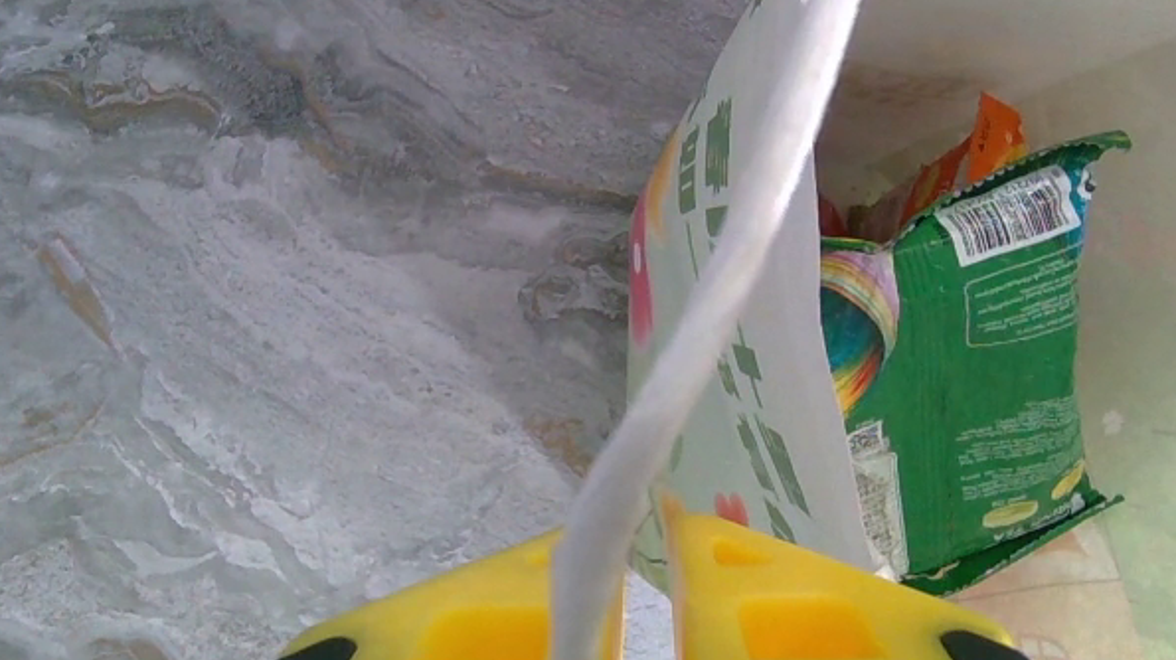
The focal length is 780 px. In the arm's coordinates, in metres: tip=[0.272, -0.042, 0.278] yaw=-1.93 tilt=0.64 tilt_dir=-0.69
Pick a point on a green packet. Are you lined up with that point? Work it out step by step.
Green packet: at (949, 321)
Where the gripper would land if lowered vertically: (503, 433)
Gap right in the image ≈ 0.098 m
Gap up in the image ≈ 0.037 m
Image right, in the arm's axes = (cos(yaw), sin(yaw)) = (cos(-1.93), sin(-1.93)) = (-0.352, -0.936)
Image up, in the arm's axes = (-sin(yaw), cos(yaw)) = (0.936, -0.352)
Move = gap right × image right + gap up × image up = 0.098 × (-0.352, -0.936) + 0.037 × (0.936, -0.352) = (0.000, -0.105) m
New position = tip + move = (0.272, -0.042) + (0.000, -0.105) = (0.272, -0.147) m
Length of the move = √(0.000² + (-0.105)²) = 0.105 m
Lined up (within 0.02 m)? 0.105 ≥ 0.02, so no
